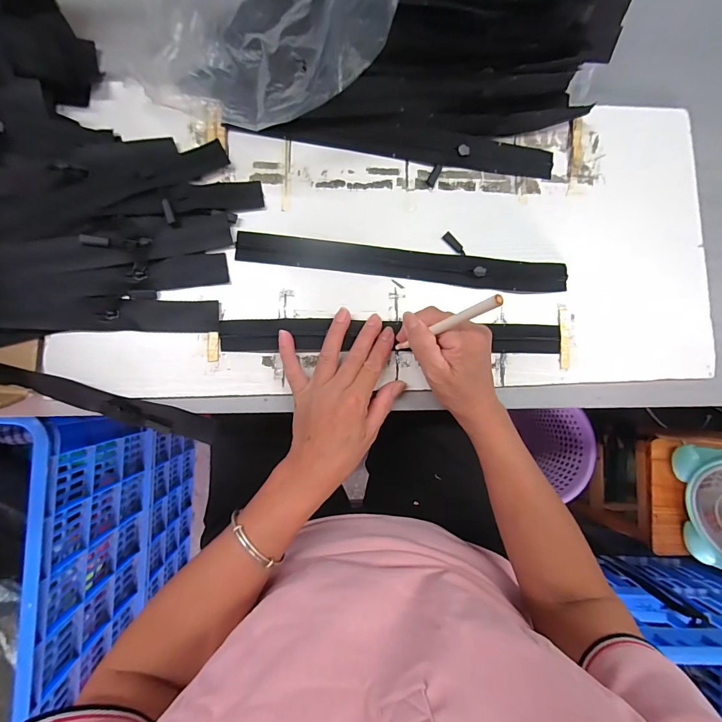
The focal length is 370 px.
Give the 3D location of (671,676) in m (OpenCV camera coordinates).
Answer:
(0.205, 0.208, 0.245)

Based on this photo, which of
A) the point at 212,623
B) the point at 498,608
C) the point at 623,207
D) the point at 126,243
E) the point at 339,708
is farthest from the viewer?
the point at 623,207

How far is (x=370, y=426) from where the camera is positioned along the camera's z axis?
1.156 ft

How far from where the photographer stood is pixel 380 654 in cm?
23.6

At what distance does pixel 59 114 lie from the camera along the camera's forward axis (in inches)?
14.06

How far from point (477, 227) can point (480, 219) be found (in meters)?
0.010

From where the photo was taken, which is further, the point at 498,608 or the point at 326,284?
the point at 326,284

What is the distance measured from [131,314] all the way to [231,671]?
0.301 meters

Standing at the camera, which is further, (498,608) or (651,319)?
(651,319)

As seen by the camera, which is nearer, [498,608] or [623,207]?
[498,608]

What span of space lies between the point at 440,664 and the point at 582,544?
19.7 centimetres

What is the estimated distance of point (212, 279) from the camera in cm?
36.8

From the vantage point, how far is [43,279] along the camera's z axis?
1.102 feet

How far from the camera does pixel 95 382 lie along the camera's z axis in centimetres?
35.4

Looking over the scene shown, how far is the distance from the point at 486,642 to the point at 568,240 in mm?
383

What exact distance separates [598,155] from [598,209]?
64 millimetres

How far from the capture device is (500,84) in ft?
1.231

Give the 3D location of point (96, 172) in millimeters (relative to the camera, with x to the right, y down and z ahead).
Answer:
(-242, -172, 340)

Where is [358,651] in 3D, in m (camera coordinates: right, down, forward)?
(-0.002, 0.186, 0.238)

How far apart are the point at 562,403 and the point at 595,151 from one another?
0.938 feet

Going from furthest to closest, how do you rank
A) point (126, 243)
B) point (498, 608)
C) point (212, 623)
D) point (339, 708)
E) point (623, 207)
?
point (623, 207)
point (126, 243)
point (212, 623)
point (498, 608)
point (339, 708)

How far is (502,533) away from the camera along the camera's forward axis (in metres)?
0.372

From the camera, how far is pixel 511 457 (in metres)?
0.344
